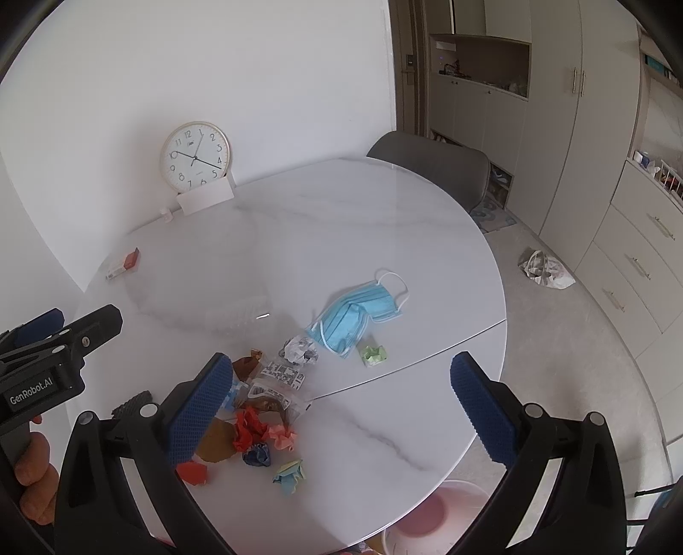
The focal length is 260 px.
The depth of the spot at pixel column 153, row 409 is 6cm.
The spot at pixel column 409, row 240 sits 58cm from the camera.
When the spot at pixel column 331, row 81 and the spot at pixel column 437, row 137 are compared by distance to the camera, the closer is the spot at pixel column 331, row 81.
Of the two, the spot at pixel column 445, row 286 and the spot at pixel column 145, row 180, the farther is the spot at pixel column 145, row 180.
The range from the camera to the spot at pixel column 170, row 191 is 74cm.
